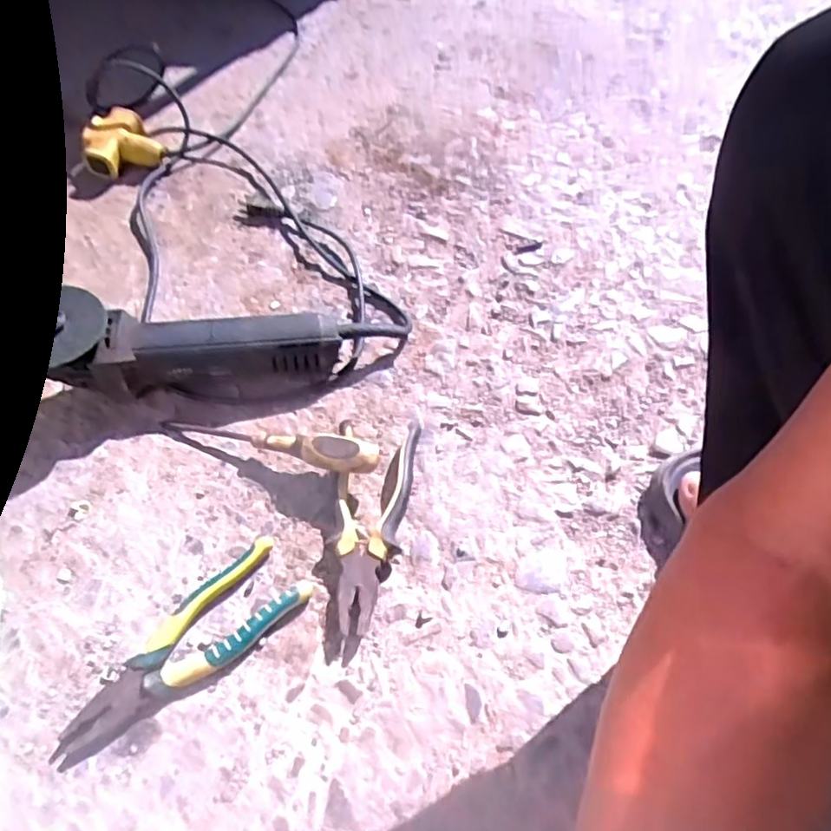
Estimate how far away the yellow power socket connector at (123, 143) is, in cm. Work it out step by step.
Edges: (82, 147), (166, 147)
Actual size across the line of sight: about 10.5 cm
Size in pixels = 166 - 82 = 84 px
Focal length: about 640 px
Depth = focal length * actual size / size in pixels = 640 * 10.5 / 84 = 80.0 cm
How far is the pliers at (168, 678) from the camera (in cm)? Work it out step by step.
Edges: (75, 764), (294, 586)
Actual size across the line of sight: about 21.5 cm
Size in pixels = sqrt((294 - 75)^2 + (764 - 586)^2) = 282 px
Depth = focal length * actual size / size in pixels = 640 * 21.5 / 282 = 48.8 cm
